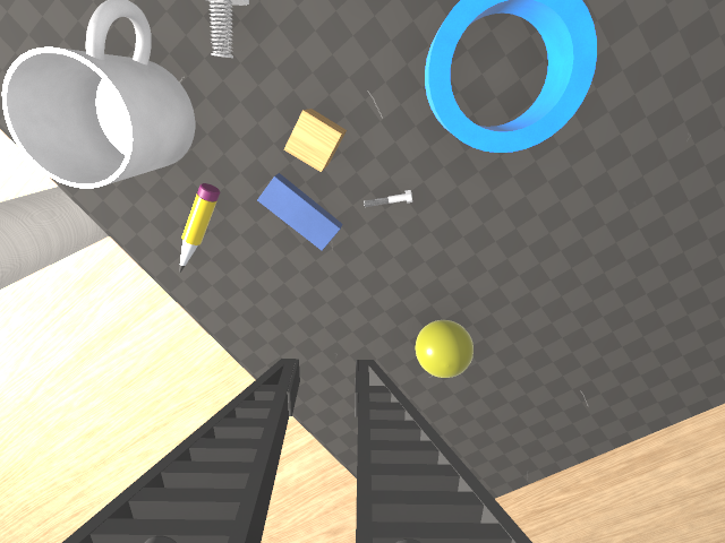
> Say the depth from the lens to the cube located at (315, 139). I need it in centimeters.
30.3 cm.
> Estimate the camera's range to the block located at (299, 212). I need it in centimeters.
34.5 cm.
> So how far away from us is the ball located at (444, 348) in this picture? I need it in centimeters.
34.8 cm.
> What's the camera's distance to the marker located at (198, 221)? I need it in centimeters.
35.4 cm.
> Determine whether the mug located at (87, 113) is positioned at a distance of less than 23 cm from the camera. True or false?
False.
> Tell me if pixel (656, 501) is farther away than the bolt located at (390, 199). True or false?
True.
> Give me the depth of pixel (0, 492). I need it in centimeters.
183.3 cm.
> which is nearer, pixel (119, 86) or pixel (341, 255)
Pixel (119, 86).
